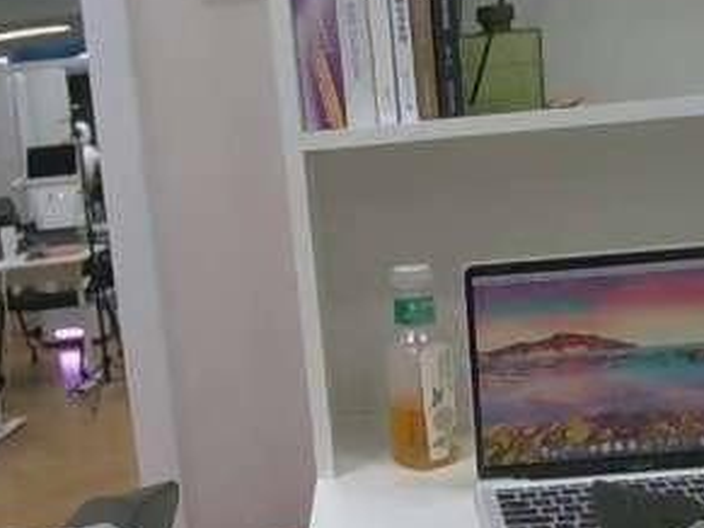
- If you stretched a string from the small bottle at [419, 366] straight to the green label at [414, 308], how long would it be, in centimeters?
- About 5.8 centimeters, straight-line.
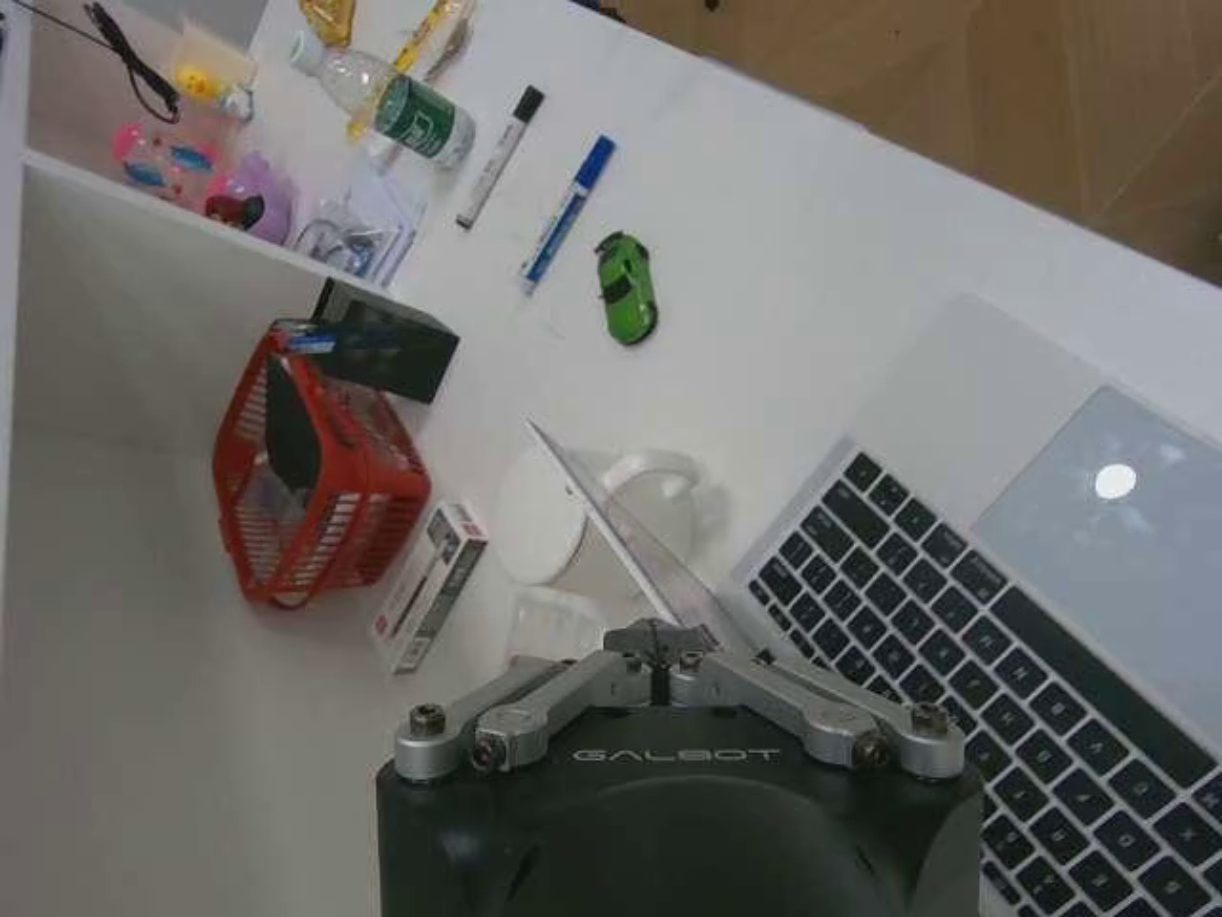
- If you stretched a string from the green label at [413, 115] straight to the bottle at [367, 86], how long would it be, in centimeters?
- About 4.7 centimeters, straight-line.
